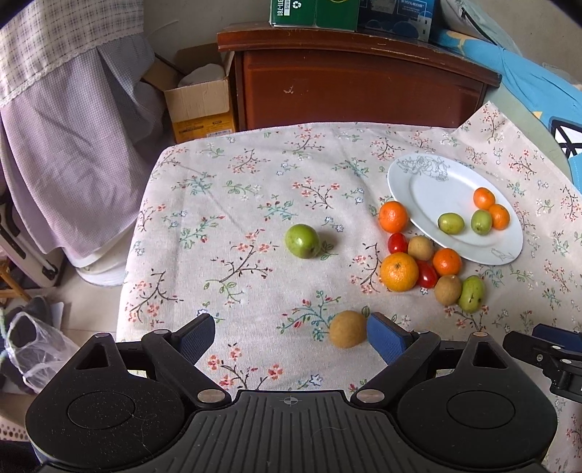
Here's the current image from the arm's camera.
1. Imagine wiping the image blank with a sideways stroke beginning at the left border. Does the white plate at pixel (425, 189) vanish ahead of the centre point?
No.
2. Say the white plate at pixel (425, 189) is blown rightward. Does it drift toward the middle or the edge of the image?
The edge.
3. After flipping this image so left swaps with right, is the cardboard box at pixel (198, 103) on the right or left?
Right.
